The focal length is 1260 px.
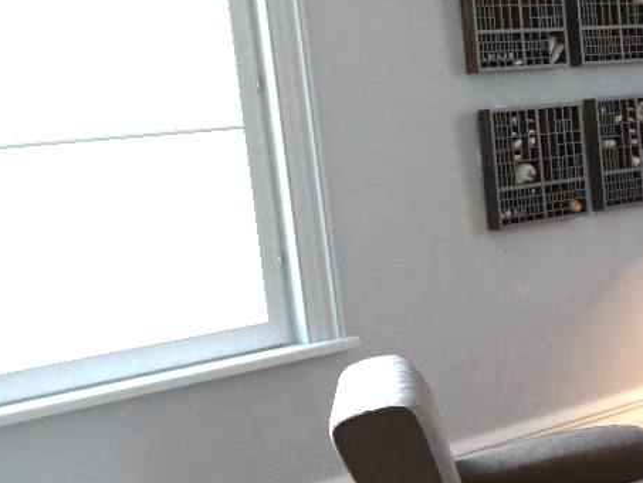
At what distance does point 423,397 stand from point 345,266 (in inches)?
49.2

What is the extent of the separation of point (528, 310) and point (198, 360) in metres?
1.36

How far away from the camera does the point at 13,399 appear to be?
3.33 meters

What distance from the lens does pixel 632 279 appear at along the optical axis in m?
4.83

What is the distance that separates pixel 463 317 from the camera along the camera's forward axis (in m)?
4.28

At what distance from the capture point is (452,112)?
4.30m

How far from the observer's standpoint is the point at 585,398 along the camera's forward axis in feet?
15.2

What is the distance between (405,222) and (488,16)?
0.80 meters

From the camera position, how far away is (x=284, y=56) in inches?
151

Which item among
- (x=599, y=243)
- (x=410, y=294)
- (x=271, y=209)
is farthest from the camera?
(x=599, y=243)

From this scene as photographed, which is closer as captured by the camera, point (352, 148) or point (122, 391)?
point (122, 391)

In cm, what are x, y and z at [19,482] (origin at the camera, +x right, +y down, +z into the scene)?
(-79, 63, 327)

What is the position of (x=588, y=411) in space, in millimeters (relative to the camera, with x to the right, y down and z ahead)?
(958, 609, 4608)

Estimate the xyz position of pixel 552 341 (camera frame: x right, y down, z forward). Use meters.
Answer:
(0.82, 0.35, 4.54)

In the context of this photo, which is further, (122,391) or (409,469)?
(122,391)

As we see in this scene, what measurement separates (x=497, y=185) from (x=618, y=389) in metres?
0.99

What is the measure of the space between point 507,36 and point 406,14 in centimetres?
41

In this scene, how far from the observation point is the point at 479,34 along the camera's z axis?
170 inches

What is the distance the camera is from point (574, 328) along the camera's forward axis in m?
4.61

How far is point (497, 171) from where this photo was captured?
14.2ft

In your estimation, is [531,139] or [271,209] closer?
[271,209]

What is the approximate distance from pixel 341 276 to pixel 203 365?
58 cm

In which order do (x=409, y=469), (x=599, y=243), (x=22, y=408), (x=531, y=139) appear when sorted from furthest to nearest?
(x=599, y=243), (x=531, y=139), (x=22, y=408), (x=409, y=469)
